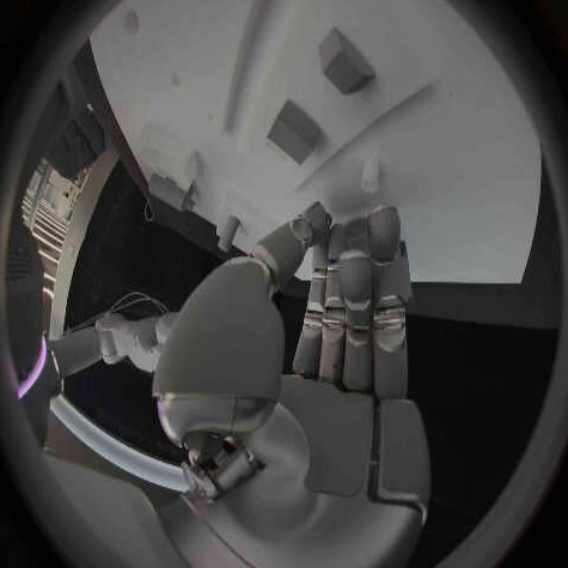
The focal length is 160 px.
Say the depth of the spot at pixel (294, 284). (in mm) 485 mm
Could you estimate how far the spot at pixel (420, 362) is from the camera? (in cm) 41.8 cm
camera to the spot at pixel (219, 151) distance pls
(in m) 0.115 m
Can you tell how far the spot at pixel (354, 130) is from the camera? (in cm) 5.9 cm
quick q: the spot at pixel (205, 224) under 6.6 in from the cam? No
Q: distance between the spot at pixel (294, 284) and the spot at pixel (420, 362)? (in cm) 49.8 cm
